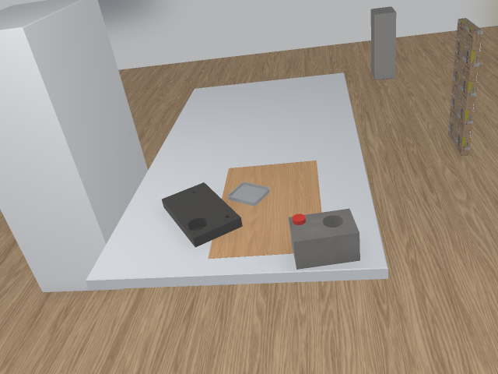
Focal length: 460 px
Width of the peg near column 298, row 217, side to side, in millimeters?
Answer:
26 mm
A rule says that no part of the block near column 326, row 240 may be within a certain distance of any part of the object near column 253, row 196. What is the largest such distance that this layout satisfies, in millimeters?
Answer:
179 mm
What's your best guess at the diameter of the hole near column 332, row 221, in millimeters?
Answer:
41 mm
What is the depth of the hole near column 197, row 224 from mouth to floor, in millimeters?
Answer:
25 mm
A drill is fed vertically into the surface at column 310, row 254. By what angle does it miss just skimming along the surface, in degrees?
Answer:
0 deg
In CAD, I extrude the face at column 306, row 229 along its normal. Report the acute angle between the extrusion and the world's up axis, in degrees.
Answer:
0 deg
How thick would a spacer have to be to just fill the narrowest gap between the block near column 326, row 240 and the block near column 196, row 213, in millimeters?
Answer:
134 mm
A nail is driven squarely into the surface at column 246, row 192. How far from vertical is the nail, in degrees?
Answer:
0 deg
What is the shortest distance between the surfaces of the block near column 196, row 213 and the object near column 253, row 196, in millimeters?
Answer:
27 mm
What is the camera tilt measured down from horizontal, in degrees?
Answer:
31 deg
